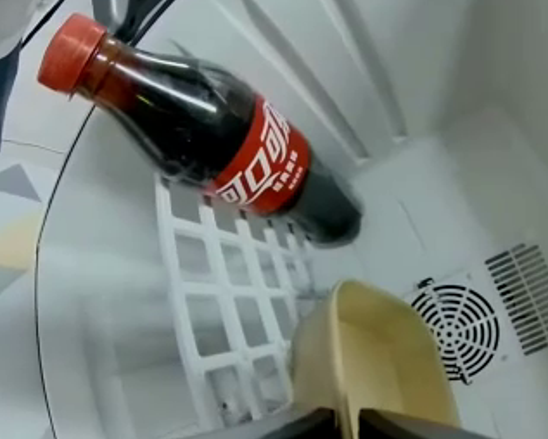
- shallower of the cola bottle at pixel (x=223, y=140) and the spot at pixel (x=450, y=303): the cola bottle at pixel (x=223, y=140)
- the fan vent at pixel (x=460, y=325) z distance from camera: 16.3 centimeters
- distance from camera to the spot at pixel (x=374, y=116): 20.0 centimeters
